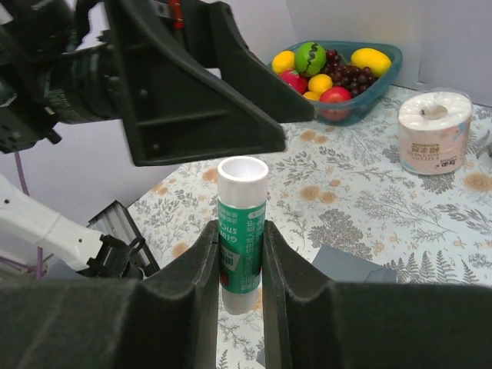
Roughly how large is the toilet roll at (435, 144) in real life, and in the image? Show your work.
Real span ≈ 14.2 cm
Edges: (435, 91), (435, 174)
Apparent span = 174 - 91 = 83 px
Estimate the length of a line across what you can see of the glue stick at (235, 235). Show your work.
Real span ≈ 1.7 cm
Edges: (220, 235), (262, 235)
Apparent span = 262 - 220 = 42 px
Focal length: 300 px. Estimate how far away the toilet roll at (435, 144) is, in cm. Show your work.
Distance from the camera = focal length * real span / apparent span = 300 * 14.2 / 83 = 51.3 cm
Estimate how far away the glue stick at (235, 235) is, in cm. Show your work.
Distance from the camera = focal length * real span / apparent span = 300 * 1.7 / 42 = 12.1 cm
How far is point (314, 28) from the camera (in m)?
0.871
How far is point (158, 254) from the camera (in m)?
0.672
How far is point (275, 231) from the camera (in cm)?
12.8
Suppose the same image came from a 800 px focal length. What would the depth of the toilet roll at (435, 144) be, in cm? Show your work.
Distance from the camera = focal length * real span / apparent span = 800 * 14.2 / 83 = 136.9 cm
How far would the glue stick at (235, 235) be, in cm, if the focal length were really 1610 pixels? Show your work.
Distance from the camera = focal length * real span / apparent span = 1610 * 1.7 / 42 = 65.2 cm
